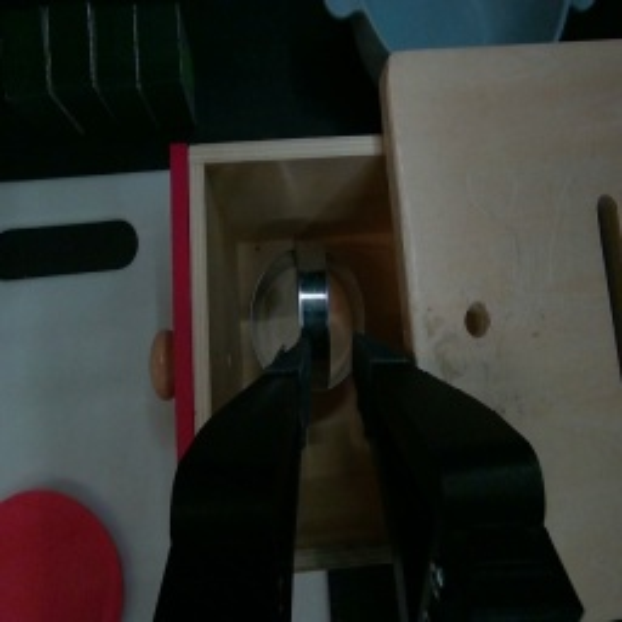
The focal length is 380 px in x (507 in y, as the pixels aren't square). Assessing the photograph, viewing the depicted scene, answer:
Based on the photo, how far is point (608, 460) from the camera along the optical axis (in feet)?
0.41

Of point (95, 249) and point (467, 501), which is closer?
point (467, 501)

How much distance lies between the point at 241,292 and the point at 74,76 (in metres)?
0.12

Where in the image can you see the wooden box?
(499, 195)

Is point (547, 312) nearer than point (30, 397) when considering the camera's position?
Yes

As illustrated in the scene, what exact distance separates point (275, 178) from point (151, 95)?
0.10 metres

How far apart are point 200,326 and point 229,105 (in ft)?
0.48

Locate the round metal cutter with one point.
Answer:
[312, 297]

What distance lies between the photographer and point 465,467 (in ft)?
0.23

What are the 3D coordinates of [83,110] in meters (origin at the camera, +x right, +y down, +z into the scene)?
(-0.122, -0.081, 0.202)

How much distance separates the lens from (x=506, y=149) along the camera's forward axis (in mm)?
130

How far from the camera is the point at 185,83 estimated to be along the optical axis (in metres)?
0.20

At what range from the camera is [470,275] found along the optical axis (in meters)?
0.12

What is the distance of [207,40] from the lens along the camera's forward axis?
23.8 centimetres

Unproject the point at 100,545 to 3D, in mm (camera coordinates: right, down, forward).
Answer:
(-109, 91, 196)

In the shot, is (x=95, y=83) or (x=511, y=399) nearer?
(x=511, y=399)

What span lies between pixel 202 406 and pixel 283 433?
5.2 cm

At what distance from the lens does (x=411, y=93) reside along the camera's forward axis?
5.10 inches

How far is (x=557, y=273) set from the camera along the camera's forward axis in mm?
128
